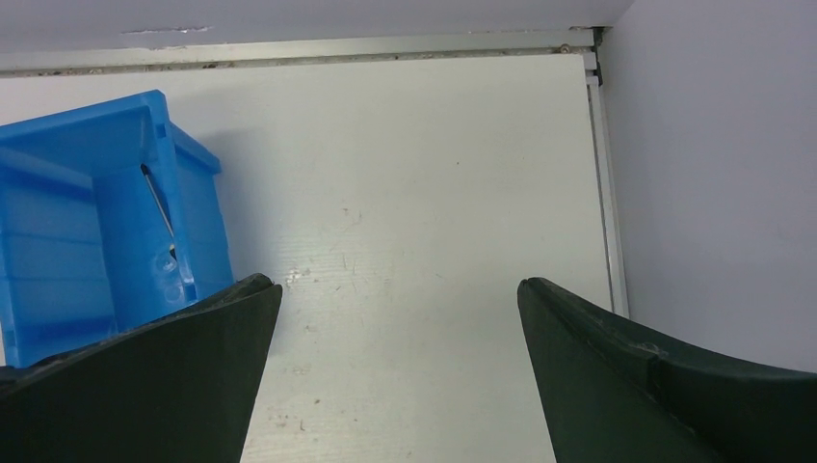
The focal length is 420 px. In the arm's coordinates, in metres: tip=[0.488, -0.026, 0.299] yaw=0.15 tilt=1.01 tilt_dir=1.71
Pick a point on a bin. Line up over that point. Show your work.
Bin: pixel (67, 242)
Spot straight below the gripper: (398, 286)
Error right in the image ≈ -0.313 m
Error up in the image ≈ 0.040 m
Image right, in the arm's axes = (cos(yaw), sin(yaw)) = (cos(0.15), sin(0.15)) = (0.989, 0.149)
Image up, in the arm's axes = (-sin(yaw), cos(yaw)) = (-0.149, 0.989)
Move = error right × image right + error up × image up = -0.313 × (0.989, 0.149) + 0.040 × (-0.149, 0.989) = (-0.316, -0.007) m
Target = tip + move = (0.488, -0.026) + (-0.316, -0.007) = (0.172, -0.033) m
Length of the move = √((-0.316)² + (-0.007)²) = 0.316 m
Lined up already (within 0.02 m)? 0.316 ≥ 0.02, so no
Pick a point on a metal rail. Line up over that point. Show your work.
Metal rail: pixel (606, 174)
Spot straight below the gripper: (398, 286)
Error right in the image ≈ 0.234 m
Error up in the image ≈ 0.124 m
Image right, in the arm's axes = (cos(yaw), sin(yaw)) = (cos(0.15), sin(0.15)) = (0.989, 0.149)
Image up, in the arm's axes = (-sin(yaw), cos(yaw)) = (-0.149, 0.989)
Move = error right × image right + error up × image up = 0.234 × (0.989, 0.149) + 0.124 × (-0.149, 0.989) = (0.213, 0.158) m
Target = tip + move = (0.488, -0.026) + (0.213, 0.158) = (0.701, 0.132) m
Length of the move = √(0.213² + 0.158²) = 0.265 m
Lined up already (within 0.02 m)? 0.265 ≥ 0.02, so no
